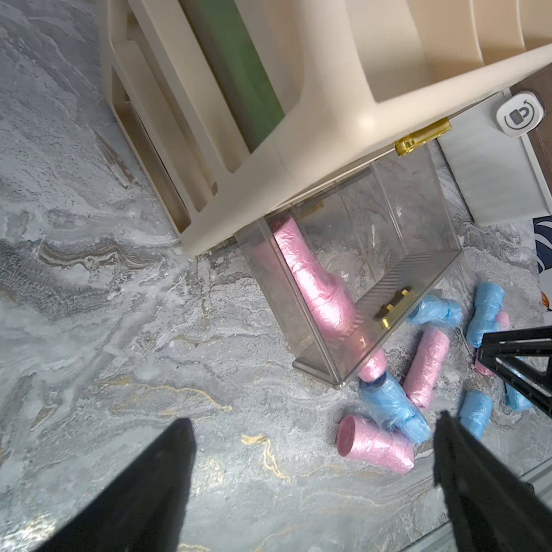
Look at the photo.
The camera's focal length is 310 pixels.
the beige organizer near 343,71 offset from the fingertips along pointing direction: 4 centimetres
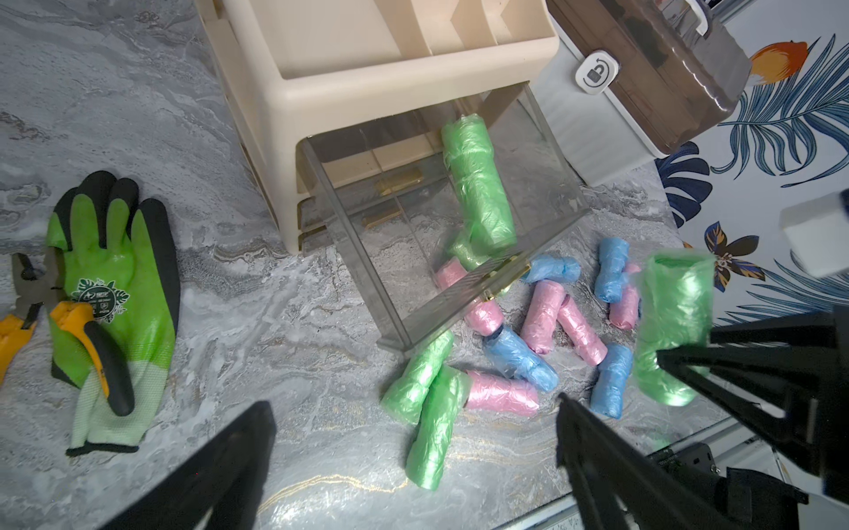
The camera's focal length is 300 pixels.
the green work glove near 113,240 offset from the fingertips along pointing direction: 20 centimetres
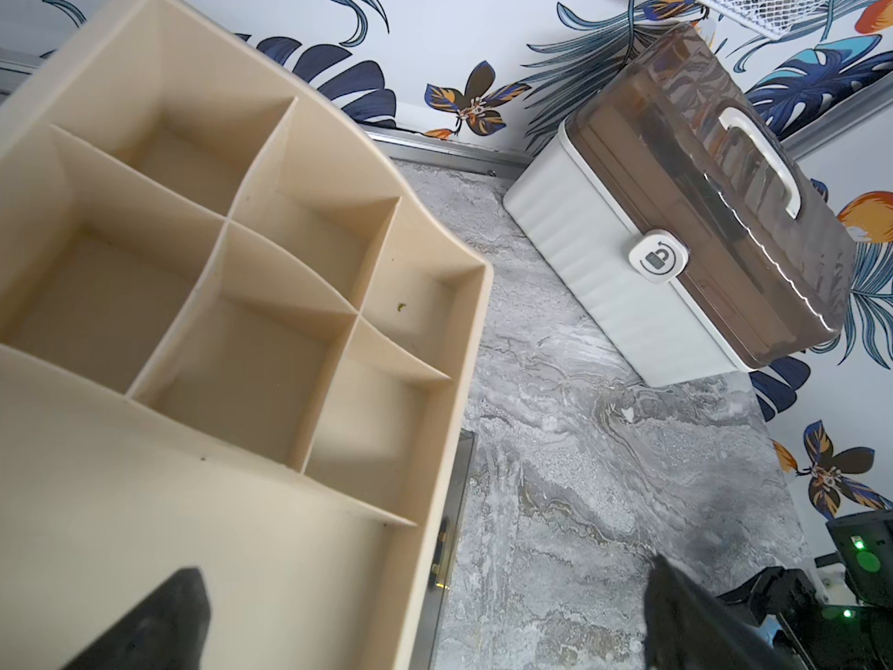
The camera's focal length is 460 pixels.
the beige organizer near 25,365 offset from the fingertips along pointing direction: 3 centimetres
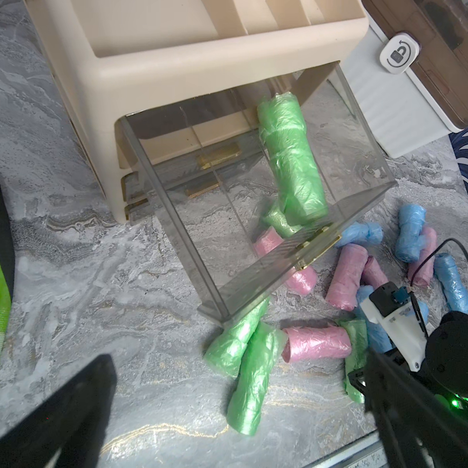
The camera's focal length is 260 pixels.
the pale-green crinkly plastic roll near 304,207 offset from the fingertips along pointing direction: 14 centimetres
